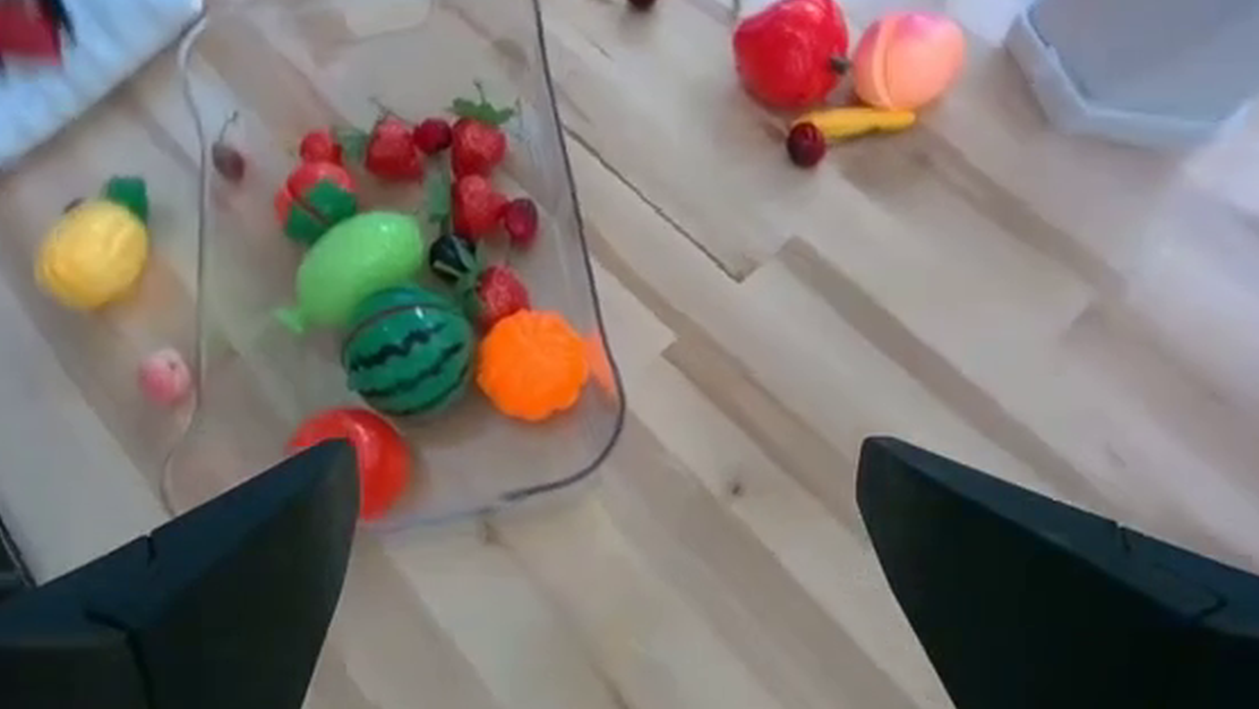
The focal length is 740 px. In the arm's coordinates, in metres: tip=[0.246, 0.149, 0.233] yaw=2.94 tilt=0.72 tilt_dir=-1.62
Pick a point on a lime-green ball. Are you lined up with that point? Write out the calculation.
Lime-green ball: at (365, 257)
Where the gripper would land if lowered vertically: (651, 562)
Gap right in the image: about -0.132 m
Gap up in the image: about 0.139 m
Image right, in the arm's axes = (cos(yaw), sin(yaw)) = (cos(2.94), sin(2.94)) = (-0.980, 0.200)
Image up, in the arm's axes = (-sin(yaw), cos(yaw)) = (-0.200, -0.980)
Move = gap right * image right + gap up * image up = -0.132 * (-0.980, 0.200) + 0.139 * (-0.200, -0.980) = (0.102, -0.163) m
Goal = tip + move = (0.246, 0.149) + (0.102, -0.163) = (0.348, -0.014) m
Distance to move = sqrt(0.102^2 + (-0.163)^2) = 0.192 m
Lined up (within 0.02 m)? 0.192 >= 0.02, so no
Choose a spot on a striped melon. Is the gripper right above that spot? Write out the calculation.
Striped melon: at (410, 343)
Where the gripper would land if lowered vertically: (651, 562)
Gap right in the image: about -0.100 m
Gap up in the image: about 0.089 m
Image right, in the arm's axes = (cos(yaw), sin(yaw)) = (cos(2.94), sin(2.94)) = (-0.980, 0.200)
Image up, in the arm's axes = (-sin(yaw), cos(yaw)) = (-0.200, -0.980)
Move = gap right * image right + gap up * image up = -0.100 * (-0.980, 0.200) + 0.089 * (-0.200, -0.980) = (0.080, -0.107) m
Goal = tip + move = (0.246, 0.149) + (0.080, -0.107) = (0.326, 0.042) m
Distance to move = sqrt(0.080^2 + (-0.107)^2) = 0.134 m
Lined up (within 0.02 m)? 0.134 >= 0.02, so no
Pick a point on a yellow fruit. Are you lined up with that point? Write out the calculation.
Yellow fruit: at (98, 243)
Where the gripper would land if lowered vertically: (651, 562)
Gap right in the image: about -0.280 m
Gap up in the image: about 0.157 m
Image right, in the arm's axes = (cos(yaw), sin(yaw)) = (cos(2.94), sin(2.94)) = (-0.980, 0.200)
Image up, in the arm's axes = (-sin(yaw), cos(yaw)) = (-0.200, -0.980)
Move = gap right * image right + gap up * image up = -0.280 * (-0.980, 0.200) + 0.157 * (-0.200, -0.980) = (0.243, -0.210) m
Goal = tip + move = (0.246, 0.149) + (0.243, -0.210) = (0.489, -0.061) m
Distance to move = sqrt(0.243^2 + (-0.210)^2) = 0.321 m
Lined up (within 0.02 m)? 0.321 >= 0.02, so no
